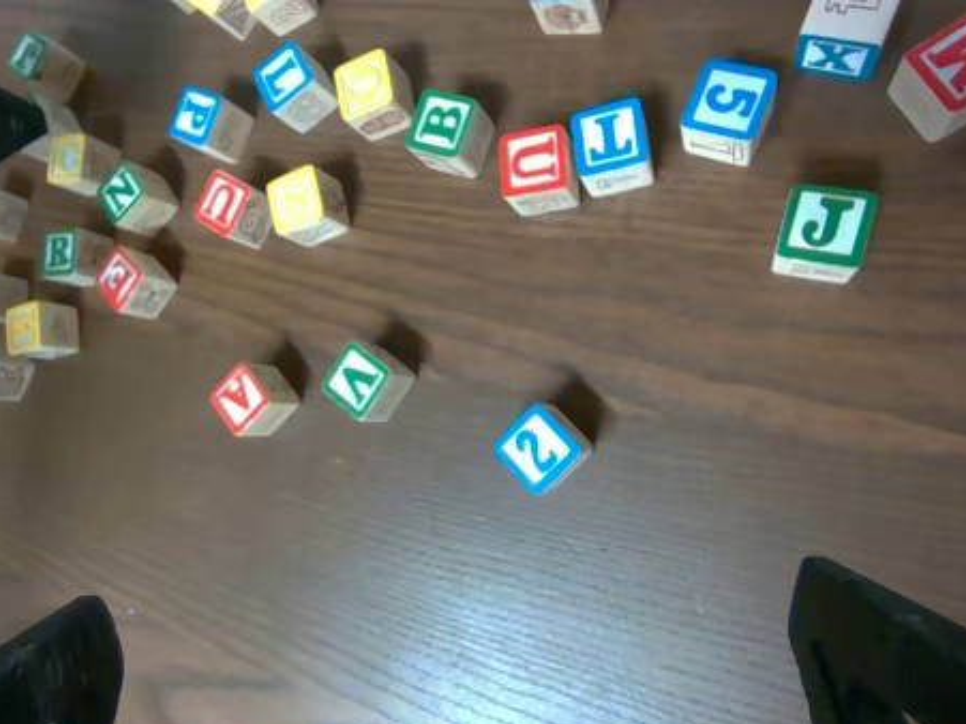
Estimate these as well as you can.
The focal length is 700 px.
Q: Needed: the hand-frame displacement taking the fingertips to the green-lettered block seen at <832, 213>.
a. right: 15 cm, up: 2 cm and forward: 20 cm
b. left: 15 cm, down: 2 cm and forward: 20 cm
c. right: 15 cm, down: 2 cm and forward: 20 cm
d. left: 15 cm, up: 2 cm and forward: 20 cm
A: a
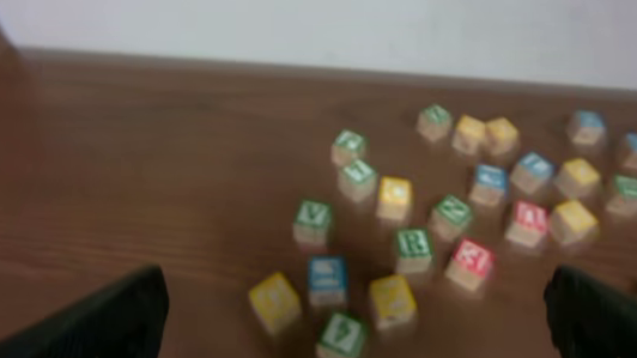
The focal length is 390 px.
Q: Needed: the hand-frame displacement taking the fingertips to the yellow block seen at <392, 296>.
a. left: 3 cm, down: 17 cm and forward: 16 cm
b. right: 3 cm, down: 17 cm and forward: 16 cm
c. right: 3 cm, up: 17 cm and forward: 16 cm
d. left: 3 cm, up: 17 cm and forward: 16 cm
A: b
